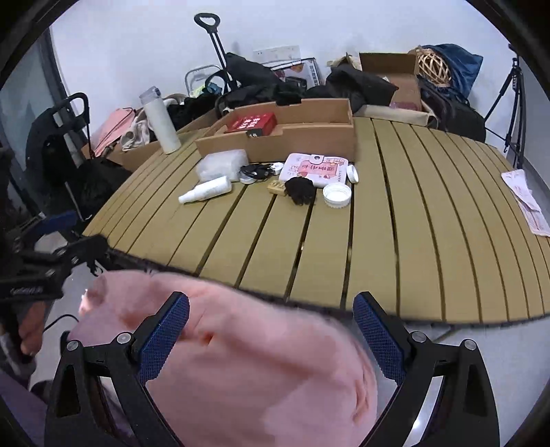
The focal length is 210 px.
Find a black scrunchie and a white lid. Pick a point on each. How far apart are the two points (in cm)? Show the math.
Black scrunchie: pixel (299, 191), depth ≈ 28.8 cm
White lid: pixel (337, 195), depth ≈ 27.8 cm
Offset in the image plane ≈ 5.2 cm
Depth offset = 28.8 - 27.8 = 1.0 cm
Total distance = √(offset in the image plane² + depth offset²) = √(5.2² + 1.0²) = 5.3 cm
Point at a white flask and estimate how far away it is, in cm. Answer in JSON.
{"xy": [160, 120], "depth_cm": 49.5}
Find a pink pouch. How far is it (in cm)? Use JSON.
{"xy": [314, 169], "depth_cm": 32.4}
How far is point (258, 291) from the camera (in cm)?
22.4
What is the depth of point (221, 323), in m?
0.15
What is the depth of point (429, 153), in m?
0.34
